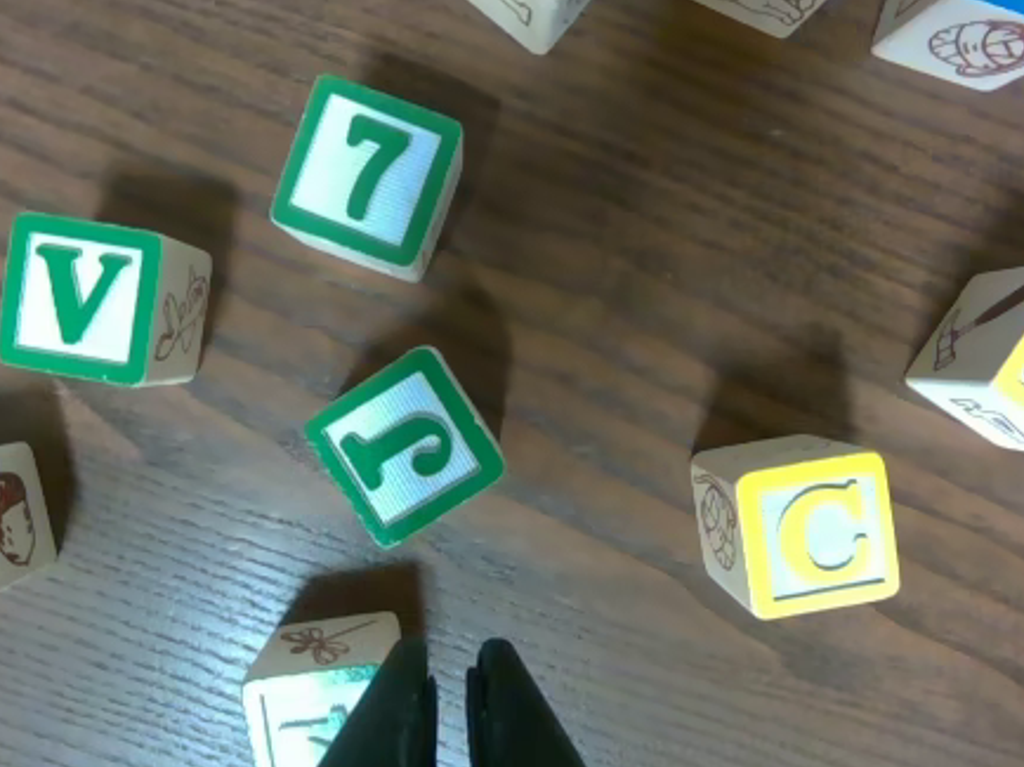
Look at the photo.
**Question:** Is the green-lettered cube at column 376, row 154 more than 2 centimeters in width?
Options: No | Yes
**Answer:** Yes

**Question:** the green-lettered block at column 402, row 437, width
Options: 5.5 centimeters | 3.0 centimeters | 0.9 centimeters | 1.6 centimeters
**Answer:** 3.0 centimeters

**Question:** If I drew a straight line from the turtle drawing at column 985, row 46 to the green-lettered cube at column 376, row 154, how long would it be?
Options: 8.8 centimeters | 12.6 centimeters | 6.2 centimeters
**Answer:** 12.6 centimeters

